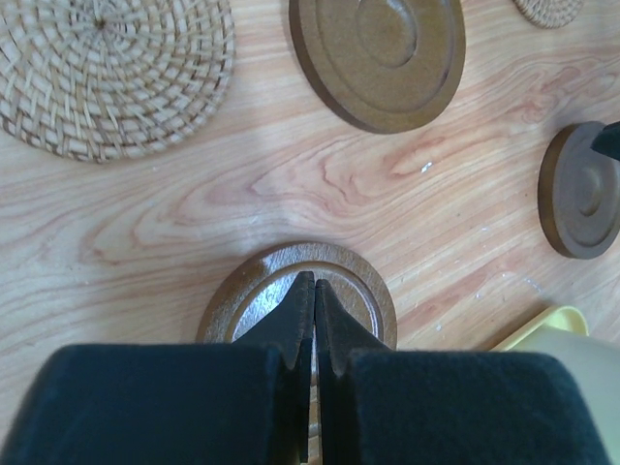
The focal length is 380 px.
Question: Would the surface at 455,296 be farther from the viewpoint than the surface at 125,209? Yes or no?
Answer: yes

Question: Are the camera and the surface at 389,329 separated by more than 40 cm? Yes or no?
Answer: no

Question: Work out whether the surface at 545,237 or the surface at 371,204 is the more distant one.
Answer: the surface at 545,237

Question: Which has the lower depth value, the surface at 489,332 or the surface at 585,370?
Answer: the surface at 585,370

Question: Next, the distance between the surface at 545,237 and the surface at 585,370.
Answer: 10.3 cm

Question: Straight-line distance, the surface at 371,204 to the surface at 125,209?
Answer: 12.4 cm

